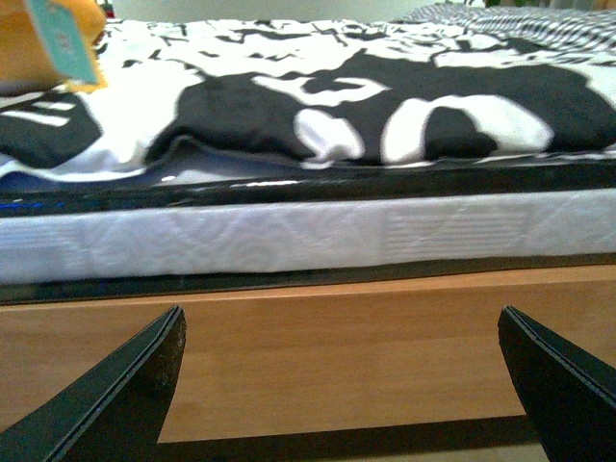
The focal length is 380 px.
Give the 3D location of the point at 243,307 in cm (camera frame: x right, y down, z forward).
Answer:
(-4.6, 5.1, 27.2)

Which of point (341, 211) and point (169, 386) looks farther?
point (341, 211)

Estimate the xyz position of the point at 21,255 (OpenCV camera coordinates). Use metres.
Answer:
(-0.193, 0.014, 0.255)

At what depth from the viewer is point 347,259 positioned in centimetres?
28.0

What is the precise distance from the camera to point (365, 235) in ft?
0.887

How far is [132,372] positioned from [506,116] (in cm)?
29.0

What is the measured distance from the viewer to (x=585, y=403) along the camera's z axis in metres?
0.071

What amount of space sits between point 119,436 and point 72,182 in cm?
22.5

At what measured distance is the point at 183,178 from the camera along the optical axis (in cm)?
25.4

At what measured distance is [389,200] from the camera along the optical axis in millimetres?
259

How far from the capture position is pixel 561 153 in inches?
10.70

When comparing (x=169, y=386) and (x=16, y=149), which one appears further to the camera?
(x=16, y=149)

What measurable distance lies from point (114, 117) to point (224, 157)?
8.4 cm

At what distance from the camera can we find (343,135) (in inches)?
10.26

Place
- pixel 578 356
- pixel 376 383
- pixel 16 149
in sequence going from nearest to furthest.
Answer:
pixel 578 356
pixel 16 149
pixel 376 383

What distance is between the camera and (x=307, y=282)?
28.4 centimetres

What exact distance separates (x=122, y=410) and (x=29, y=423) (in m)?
0.014

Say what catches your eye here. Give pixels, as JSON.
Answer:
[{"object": "bed", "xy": [318, 351]}]
